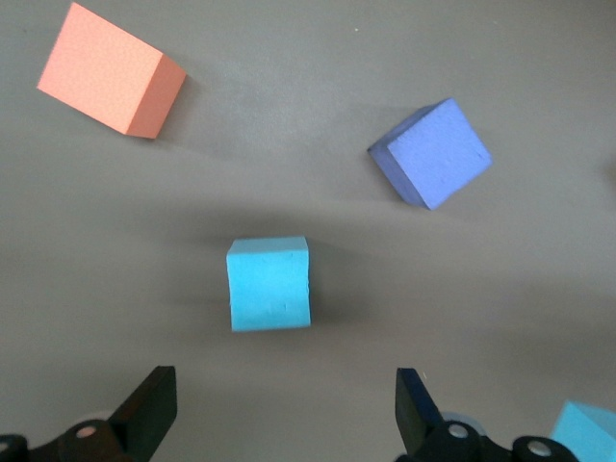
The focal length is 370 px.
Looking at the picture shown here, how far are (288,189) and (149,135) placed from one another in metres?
0.118

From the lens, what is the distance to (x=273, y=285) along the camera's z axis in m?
0.276

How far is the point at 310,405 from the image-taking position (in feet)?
1.194

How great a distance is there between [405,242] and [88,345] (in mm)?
303

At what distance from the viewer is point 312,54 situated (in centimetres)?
30.4

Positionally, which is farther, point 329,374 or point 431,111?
point 329,374

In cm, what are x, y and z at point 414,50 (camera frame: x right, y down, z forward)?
(8.6, -15.5, 31.0)

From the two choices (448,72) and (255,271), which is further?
(448,72)

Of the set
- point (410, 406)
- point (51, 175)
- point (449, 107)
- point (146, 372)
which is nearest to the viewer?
point (410, 406)

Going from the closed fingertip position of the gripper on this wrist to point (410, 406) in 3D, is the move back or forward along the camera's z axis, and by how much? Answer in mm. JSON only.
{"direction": "back", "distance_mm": 38}

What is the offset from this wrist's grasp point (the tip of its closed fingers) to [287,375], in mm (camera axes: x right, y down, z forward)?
(-12, 72, 192)

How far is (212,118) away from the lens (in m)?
0.307

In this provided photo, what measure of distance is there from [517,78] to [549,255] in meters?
0.167

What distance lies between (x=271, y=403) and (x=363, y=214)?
0.665ft

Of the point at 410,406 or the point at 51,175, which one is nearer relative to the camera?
the point at 410,406

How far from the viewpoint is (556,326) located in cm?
37.0

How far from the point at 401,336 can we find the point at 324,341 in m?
0.074

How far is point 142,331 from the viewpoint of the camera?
336 millimetres

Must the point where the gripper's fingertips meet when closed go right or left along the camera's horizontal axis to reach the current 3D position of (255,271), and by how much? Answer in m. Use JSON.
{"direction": "left", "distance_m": 0.030}

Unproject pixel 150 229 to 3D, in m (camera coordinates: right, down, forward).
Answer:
(-0.138, -0.005, 0.320)

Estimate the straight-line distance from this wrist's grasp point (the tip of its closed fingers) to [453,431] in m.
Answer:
0.079

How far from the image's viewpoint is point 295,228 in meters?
0.330

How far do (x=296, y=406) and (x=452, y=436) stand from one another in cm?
28.9

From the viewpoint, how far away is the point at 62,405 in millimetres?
343

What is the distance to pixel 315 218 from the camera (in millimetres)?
330

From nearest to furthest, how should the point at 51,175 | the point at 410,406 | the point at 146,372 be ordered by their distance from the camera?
1. the point at 410,406
2. the point at 51,175
3. the point at 146,372

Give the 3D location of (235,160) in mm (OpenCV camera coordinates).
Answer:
(-64, -63, 315)
